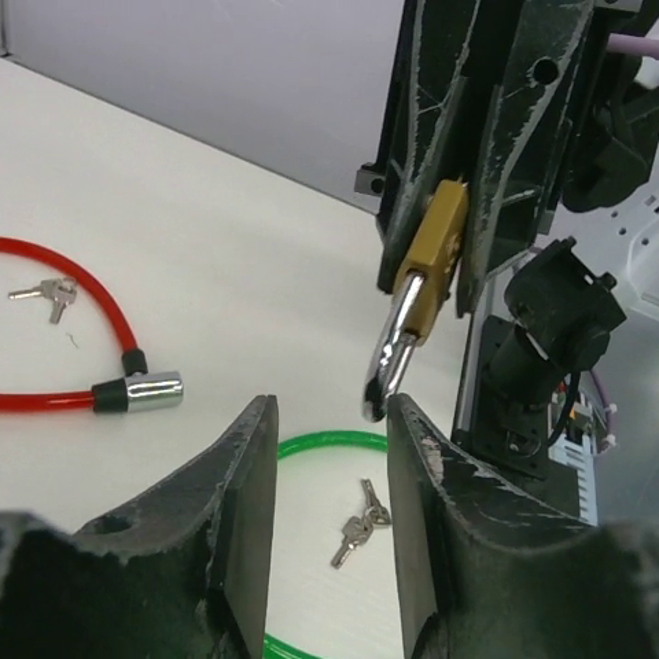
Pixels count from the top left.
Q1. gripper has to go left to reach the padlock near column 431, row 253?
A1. No

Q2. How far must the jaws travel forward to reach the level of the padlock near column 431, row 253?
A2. The forward distance from the fingertips along the gripper's pointing direction to the padlock near column 431, row 253 is 3.0 centimeters.

